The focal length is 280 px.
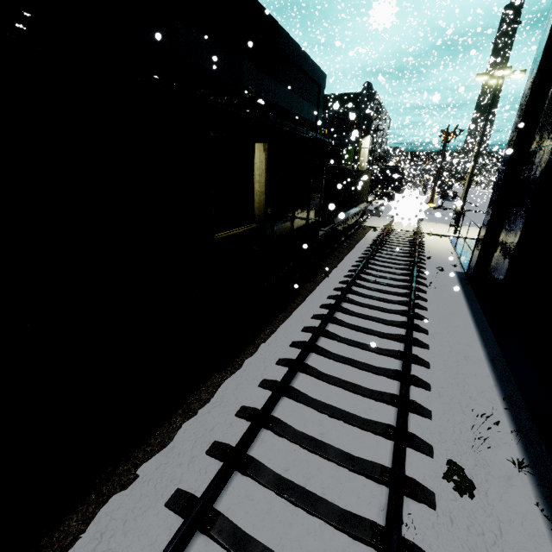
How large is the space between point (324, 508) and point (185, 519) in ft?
5.48

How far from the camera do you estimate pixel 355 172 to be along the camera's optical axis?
1678cm

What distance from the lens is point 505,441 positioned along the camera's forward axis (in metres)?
4.62

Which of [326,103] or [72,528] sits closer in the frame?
[72,528]

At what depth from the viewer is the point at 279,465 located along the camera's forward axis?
3.96 metres

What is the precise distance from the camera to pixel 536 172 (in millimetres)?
8492

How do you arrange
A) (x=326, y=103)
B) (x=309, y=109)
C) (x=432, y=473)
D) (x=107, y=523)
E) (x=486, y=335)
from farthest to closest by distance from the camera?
(x=326, y=103)
(x=309, y=109)
(x=486, y=335)
(x=432, y=473)
(x=107, y=523)

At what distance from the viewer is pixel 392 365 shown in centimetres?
614

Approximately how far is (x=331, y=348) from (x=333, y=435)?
2.36 meters

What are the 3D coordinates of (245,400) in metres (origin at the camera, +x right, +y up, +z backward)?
(-0.56, -2.28, -5.06)

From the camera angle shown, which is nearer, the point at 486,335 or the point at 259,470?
the point at 259,470

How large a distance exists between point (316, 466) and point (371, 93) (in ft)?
158

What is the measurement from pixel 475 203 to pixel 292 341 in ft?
165

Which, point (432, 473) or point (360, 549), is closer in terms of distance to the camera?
point (360, 549)

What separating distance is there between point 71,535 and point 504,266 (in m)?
12.5

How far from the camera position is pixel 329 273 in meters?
11.8

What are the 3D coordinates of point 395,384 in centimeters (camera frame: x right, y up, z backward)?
(242, -219, -558)

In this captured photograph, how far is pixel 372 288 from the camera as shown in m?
10.1

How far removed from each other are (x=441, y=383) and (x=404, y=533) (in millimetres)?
3221

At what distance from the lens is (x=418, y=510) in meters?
3.48

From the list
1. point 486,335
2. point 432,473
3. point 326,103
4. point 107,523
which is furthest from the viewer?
point 326,103

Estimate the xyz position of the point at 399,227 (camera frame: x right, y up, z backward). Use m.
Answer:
(9.87, 3.88, -22.00)

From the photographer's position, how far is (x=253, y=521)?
3314 mm
